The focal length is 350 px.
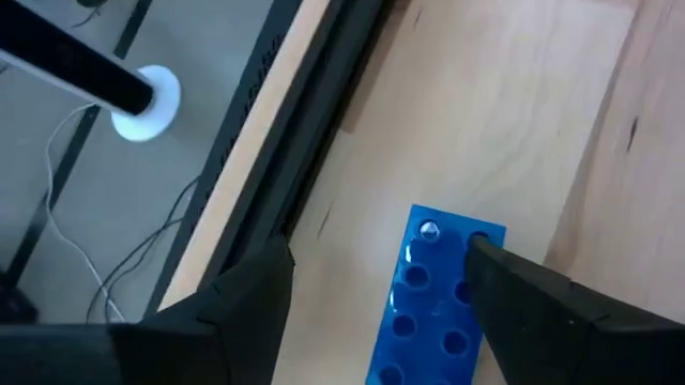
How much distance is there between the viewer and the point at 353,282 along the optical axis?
0.439 ft

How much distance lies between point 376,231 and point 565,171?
0.238 feet

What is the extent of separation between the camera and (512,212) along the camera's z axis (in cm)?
12.6

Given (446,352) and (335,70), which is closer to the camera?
(446,352)

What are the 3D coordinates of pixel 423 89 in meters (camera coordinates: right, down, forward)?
(0.032, -0.045, 0.145)

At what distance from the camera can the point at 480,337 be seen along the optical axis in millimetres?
100

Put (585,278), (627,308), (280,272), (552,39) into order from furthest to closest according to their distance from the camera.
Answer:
(552,39) > (585,278) > (280,272) > (627,308)

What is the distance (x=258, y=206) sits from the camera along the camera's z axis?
132mm

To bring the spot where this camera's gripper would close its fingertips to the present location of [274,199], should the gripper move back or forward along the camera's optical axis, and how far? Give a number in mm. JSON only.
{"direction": "forward", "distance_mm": 21}

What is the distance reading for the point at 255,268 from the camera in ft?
0.27

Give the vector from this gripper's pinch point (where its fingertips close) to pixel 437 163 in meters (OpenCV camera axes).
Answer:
(0.026, -0.032, 0.027)

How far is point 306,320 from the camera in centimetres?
13.5

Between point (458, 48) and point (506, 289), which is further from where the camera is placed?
point (458, 48)

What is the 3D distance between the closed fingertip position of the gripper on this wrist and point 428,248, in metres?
0.02

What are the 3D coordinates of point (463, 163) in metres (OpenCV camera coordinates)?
(0.046, -0.013, 0.134)

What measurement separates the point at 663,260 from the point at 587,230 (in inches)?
0.91

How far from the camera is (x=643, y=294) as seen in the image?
0.11m

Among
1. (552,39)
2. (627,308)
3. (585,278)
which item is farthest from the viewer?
(552,39)

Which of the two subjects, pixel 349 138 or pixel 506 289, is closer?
pixel 506 289

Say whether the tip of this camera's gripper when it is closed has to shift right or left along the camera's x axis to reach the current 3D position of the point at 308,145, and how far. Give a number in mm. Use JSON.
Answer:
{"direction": "left", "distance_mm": 24}

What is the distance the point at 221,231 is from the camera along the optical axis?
13.4cm

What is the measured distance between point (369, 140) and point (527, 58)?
7.1 centimetres

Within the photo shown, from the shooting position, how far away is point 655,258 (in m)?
0.11

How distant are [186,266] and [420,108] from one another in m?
0.11

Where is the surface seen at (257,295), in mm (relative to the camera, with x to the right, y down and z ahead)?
(-19, 21, 73)

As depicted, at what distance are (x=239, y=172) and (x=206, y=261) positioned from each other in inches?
1.46
